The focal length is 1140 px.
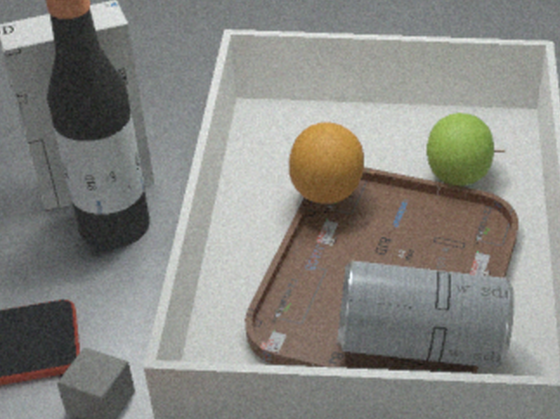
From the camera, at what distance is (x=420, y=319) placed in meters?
0.79

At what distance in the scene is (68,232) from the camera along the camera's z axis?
97.6 cm

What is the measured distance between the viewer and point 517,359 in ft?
2.78

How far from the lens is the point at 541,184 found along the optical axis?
0.99m

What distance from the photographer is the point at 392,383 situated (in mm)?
752

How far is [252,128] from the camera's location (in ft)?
3.49

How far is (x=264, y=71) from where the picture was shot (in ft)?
3.53

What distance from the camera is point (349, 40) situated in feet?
3.42
